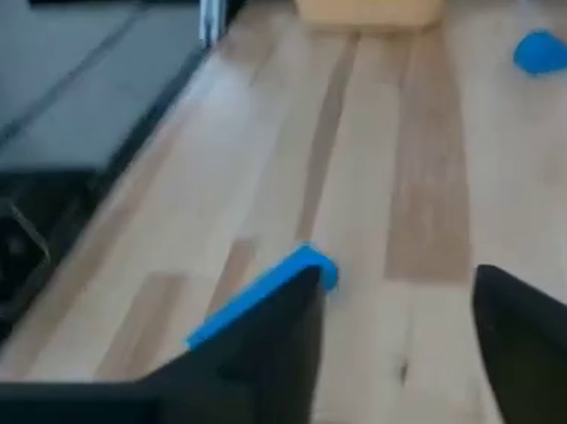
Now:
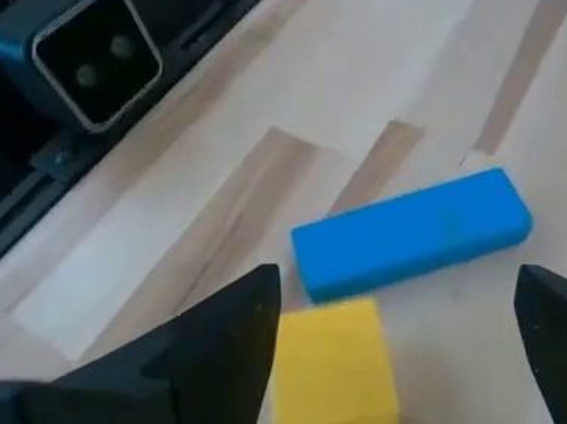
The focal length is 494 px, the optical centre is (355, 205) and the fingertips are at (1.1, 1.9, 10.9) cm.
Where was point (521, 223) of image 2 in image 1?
[332, 273]
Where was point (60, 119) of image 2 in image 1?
out of view
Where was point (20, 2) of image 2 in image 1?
out of view
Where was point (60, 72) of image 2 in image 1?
out of view
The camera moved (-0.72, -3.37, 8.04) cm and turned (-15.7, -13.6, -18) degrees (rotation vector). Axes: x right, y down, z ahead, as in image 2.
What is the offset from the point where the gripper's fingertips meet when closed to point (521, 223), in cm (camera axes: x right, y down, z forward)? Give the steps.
In image 1: (332, 273)
Lens distortion: small
Without the rotation = (332, 273) rotated by (15.7, 13.6, 18) degrees = (450, 147)
Parallax in y = 147 - 223 = -76 px
Pixels from centre = 147 - 205 = -58 px
Depth = (focal length × move down - pixels from centre × move ahead) / parallax = (494 × (-3.37) - (-58) × 8.04) / (-76) = (-1664.78 - (-466.32)) / (-76) = -1198.46 / (-76) = 15.8 cm
Right of the camera = (x - centre x) × depth / focal length = (521 - 355) × 15.8 / 494 = 5.3 cm
Down from the camera = (y - centre y) × depth / focal length = (223 - 205) × 15.8 / 494 = 0.6 cm
Offset = (right, down, depth) - fingertips = (5.3, 0.6, 15.8) - (1.1, 1.9, 10.9) = (4.2, -1.3, 4.9) cm
If I closed now, would that point be between the fingertips? no
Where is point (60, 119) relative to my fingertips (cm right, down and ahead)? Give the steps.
In image 1: out of view, so can't triangulate
Estimated depth ≈ 19.0 cm
Right of the camera ≈ -11.5 cm
Down from the camera ≈ -3.4 cm
Offset = (right, down, depth) - fingertips = (-11.5, -3.4, 19.0) - (1.1, 1.9, 10.9) = (-12.6, -5.3, 8.1) cm
If I closed now, would that point be between the fingertips? no
